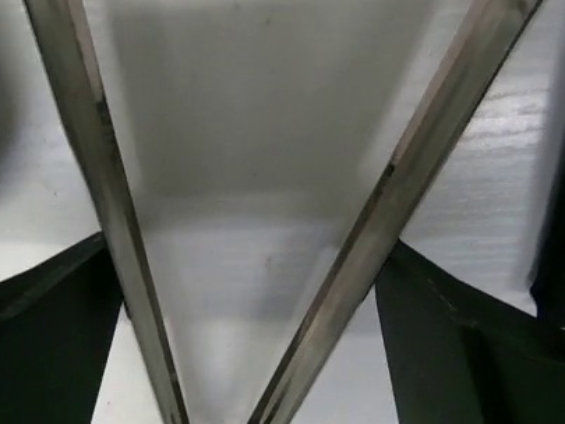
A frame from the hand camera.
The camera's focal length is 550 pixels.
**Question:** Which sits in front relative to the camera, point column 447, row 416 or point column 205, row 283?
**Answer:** point column 447, row 416

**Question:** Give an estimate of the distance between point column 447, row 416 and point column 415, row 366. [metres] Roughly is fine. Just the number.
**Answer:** 0.02

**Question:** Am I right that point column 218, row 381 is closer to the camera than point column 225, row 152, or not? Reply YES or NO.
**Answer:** NO

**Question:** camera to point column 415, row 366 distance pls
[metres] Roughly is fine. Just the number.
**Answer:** 0.11

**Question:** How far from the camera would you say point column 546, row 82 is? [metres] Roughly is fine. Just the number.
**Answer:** 0.13

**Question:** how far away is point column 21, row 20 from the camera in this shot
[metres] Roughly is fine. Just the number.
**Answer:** 0.12

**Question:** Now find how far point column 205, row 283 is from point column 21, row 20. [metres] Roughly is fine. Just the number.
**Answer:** 0.08

